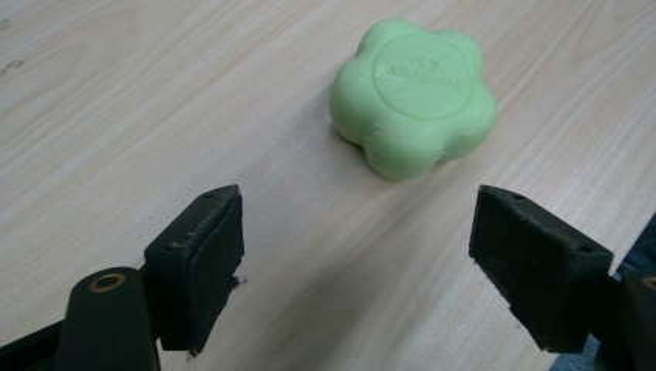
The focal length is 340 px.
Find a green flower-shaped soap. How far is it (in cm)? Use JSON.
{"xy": [413, 105], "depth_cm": 12.2}
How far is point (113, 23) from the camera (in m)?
0.170
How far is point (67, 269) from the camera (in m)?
0.135
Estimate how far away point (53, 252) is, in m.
0.137
